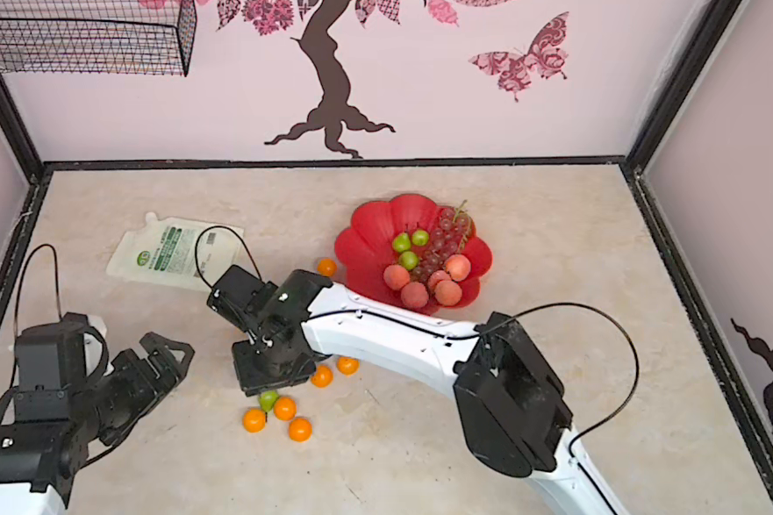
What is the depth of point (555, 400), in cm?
59.5
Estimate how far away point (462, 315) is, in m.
0.998
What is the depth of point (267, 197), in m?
1.194
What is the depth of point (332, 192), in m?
1.199
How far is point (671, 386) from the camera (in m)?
0.948
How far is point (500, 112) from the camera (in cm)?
119.4
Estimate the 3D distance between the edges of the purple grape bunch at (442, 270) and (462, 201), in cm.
12.5
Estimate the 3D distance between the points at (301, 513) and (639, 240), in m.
0.743
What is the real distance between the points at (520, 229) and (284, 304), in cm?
61.2
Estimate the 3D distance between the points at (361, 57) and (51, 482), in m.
0.833
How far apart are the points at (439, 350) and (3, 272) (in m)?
0.873
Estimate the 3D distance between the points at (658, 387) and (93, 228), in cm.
95.6
